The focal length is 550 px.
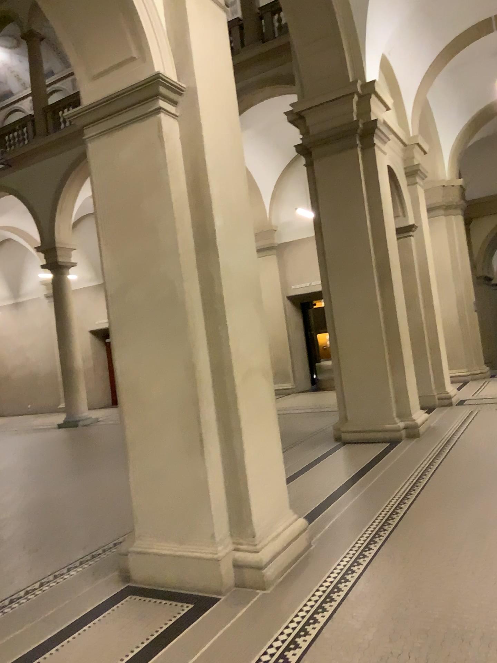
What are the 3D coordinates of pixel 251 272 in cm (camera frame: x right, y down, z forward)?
(3, -37, 386)

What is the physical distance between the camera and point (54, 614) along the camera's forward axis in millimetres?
3285

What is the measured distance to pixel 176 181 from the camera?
3.56 metres

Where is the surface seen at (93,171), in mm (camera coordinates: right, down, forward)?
(-1072, -1066, 3840)

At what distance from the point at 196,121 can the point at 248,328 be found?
4.67ft

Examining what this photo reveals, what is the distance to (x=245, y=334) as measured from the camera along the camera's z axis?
3.71 metres

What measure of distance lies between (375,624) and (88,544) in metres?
2.58

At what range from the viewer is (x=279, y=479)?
152 inches

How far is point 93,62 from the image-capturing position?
370 cm

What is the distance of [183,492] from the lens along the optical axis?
3529 millimetres

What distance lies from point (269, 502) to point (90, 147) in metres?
2.72

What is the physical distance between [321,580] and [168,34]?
141 inches

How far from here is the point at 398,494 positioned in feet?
15.3

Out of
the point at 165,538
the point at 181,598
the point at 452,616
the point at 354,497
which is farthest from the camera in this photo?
the point at 354,497

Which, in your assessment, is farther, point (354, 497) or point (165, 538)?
point (354, 497)

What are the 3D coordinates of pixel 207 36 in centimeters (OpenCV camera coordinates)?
(-28, -198, 380)

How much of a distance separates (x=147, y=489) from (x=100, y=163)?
7.33ft

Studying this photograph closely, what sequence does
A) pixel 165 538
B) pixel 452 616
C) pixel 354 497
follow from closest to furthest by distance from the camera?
pixel 452 616 → pixel 165 538 → pixel 354 497

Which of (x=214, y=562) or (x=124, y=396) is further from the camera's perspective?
(x=124, y=396)

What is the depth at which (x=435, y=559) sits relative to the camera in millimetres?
3367

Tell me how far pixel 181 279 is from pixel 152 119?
42.2 inches

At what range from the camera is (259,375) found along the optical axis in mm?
3748
